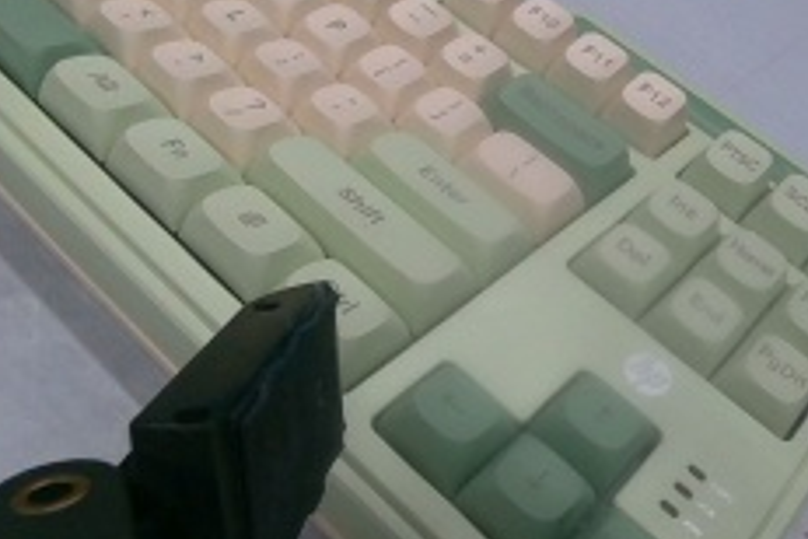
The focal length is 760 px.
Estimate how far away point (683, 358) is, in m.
0.16
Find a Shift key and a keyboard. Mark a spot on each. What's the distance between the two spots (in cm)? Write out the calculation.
Shift key: pixel (369, 232), depth ≈ 14.7 cm
Keyboard: pixel (271, 96), depth ≈ 17.0 cm
Offset across the image ≈ 4.2 cm
Depth offset = 17.0 − 14.7 = 2.3 cm
Straight-line distance = √(offset across the image² + depth offset²) = √(4.2² + 2.3²) = 4.8 cm
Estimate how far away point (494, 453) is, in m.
0.13
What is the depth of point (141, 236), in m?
0.14
